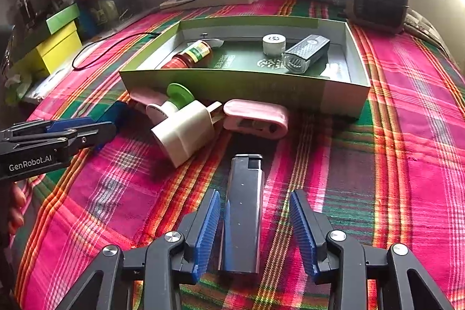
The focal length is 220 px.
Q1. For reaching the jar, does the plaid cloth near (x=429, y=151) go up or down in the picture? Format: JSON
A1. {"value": "up"}

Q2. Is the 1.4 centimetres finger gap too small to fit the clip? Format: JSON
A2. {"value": true}

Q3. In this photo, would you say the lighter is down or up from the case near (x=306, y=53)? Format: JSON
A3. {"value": "down"}

